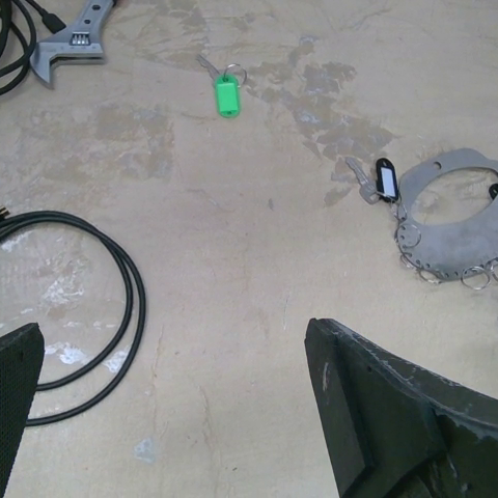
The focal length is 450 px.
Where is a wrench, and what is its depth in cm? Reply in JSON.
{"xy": [71, 47], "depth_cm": 42.5}
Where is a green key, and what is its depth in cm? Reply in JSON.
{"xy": [226, 82], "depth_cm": 44.3}
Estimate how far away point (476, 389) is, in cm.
38.0
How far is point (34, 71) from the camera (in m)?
0.415
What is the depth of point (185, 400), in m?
0.348
